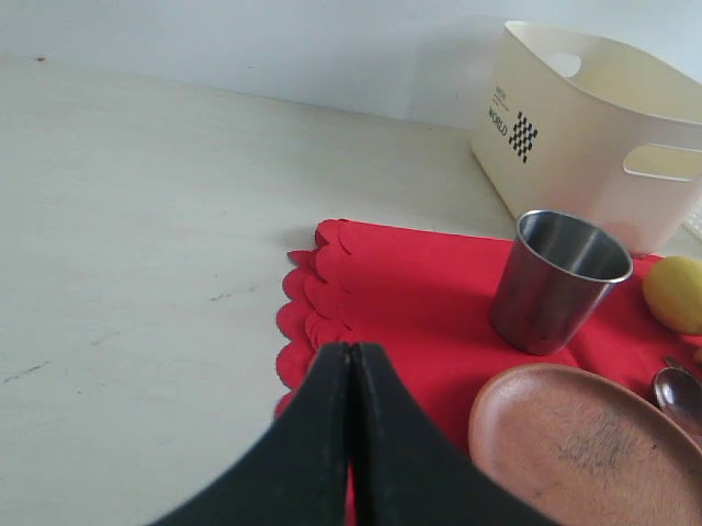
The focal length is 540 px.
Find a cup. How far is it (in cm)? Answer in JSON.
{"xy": [546, 290], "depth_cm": 33.7}
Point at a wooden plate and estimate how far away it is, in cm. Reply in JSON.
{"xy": [584, 449], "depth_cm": 30.6}
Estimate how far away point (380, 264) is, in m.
0.42
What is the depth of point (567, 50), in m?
0.60
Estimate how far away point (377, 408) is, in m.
0.09
